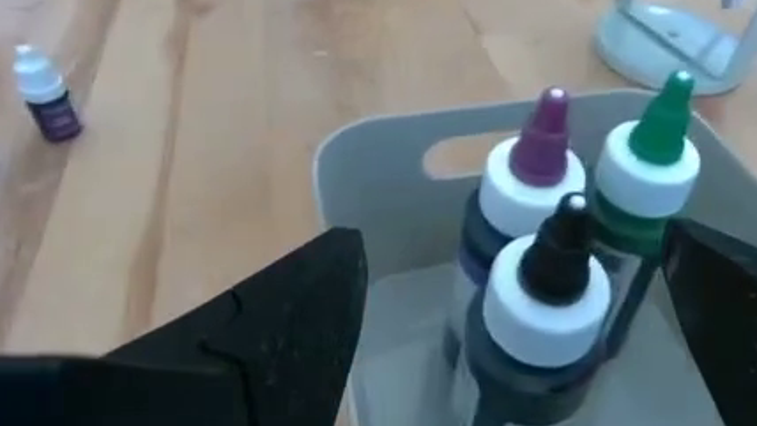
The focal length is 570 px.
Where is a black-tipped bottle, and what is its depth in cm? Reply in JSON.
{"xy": [533, 354], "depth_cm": 12.5}
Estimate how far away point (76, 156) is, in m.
0.278
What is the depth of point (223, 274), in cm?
23.5
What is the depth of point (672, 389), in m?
0.211
